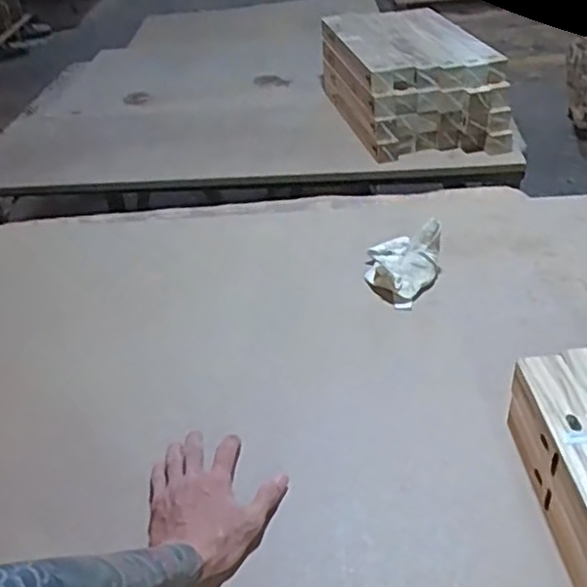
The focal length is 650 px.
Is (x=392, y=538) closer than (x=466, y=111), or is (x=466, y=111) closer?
(x=392, y=538)

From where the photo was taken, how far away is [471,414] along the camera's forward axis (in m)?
0.712

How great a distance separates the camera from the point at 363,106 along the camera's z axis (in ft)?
4.470

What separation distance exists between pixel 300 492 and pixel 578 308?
1.462ft

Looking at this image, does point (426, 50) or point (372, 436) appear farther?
point (426, 50)

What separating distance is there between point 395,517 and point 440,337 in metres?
0.262

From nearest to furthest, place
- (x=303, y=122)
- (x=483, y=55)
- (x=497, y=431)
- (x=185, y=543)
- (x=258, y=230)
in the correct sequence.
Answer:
1. (x=185, y=543)
2. (x=497, y=431)
3. (x=258, y=230)
4. (x=483, y=55)
5. (x=303, y=122)

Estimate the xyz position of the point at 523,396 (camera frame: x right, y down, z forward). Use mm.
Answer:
(223, 100, 630)

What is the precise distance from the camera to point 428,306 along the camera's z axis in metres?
0.854

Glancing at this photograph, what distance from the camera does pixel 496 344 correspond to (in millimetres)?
799

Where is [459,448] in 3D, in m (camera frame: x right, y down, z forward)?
(0.173, 0.162, 0.677)

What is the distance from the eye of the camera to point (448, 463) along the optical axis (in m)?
0.664

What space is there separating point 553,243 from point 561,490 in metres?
0.478

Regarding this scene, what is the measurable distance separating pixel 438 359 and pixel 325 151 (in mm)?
780

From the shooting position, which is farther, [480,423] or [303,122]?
[303,122]

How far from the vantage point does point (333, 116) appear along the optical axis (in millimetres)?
1557

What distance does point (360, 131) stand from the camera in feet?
4.718

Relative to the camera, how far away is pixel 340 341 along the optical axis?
84.5cm

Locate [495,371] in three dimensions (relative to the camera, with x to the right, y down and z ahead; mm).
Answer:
(238, 92, 764)

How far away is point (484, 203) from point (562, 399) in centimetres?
52.6

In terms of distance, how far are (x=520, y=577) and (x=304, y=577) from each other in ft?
0.606

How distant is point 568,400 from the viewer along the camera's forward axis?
59.6cm

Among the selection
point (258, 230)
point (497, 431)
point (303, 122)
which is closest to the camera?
point (497, 431)
